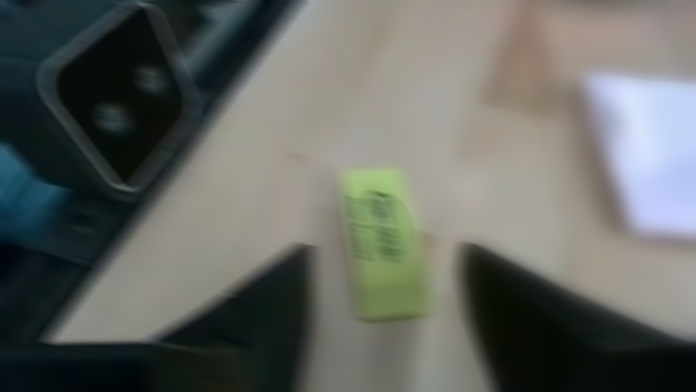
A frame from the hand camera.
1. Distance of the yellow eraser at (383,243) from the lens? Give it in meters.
0.121 meters, roughly.
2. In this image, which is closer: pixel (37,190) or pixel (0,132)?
That's pixel (0,132).
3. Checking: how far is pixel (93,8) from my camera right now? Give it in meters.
It's 0.103 meters away.
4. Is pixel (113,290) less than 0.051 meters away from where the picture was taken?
nope
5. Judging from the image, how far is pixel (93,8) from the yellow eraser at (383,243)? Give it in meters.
0.101 meters or so.
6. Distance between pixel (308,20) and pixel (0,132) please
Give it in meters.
0.143 meters or so.
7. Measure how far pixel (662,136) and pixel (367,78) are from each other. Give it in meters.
I'd say 0.119 meters.
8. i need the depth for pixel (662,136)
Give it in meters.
Roughly 0.150 meters.
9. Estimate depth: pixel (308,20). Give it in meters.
The camera is 0.202 meters from pixel (308,20).
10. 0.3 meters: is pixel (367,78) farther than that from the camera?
nope
